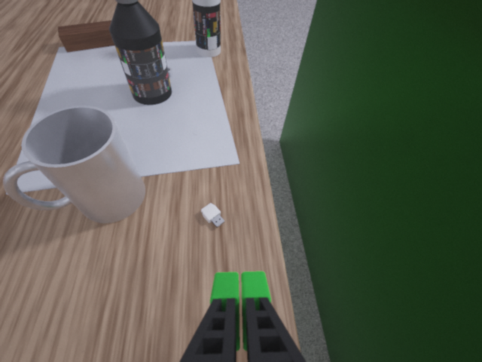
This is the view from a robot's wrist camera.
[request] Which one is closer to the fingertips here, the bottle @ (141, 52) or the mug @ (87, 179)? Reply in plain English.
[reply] I'd say the mug.
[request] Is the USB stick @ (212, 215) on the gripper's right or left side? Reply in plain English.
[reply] Left for the USB stick @ (212, 215).
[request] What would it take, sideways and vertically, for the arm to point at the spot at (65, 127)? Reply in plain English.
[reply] Translate 181 millimetres to the left and 87 millimetres up.
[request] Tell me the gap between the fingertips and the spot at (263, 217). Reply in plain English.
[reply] The fingertips are 215 millimetres from the spot at (263, 217).
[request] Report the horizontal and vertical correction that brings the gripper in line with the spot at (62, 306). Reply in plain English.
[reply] Shift 176 millimetres to the left and 92 millimetres down.
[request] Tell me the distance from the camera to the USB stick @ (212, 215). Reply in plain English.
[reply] 305 millimetres.
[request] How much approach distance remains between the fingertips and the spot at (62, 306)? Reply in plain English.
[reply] Roughly 137 millimetres.
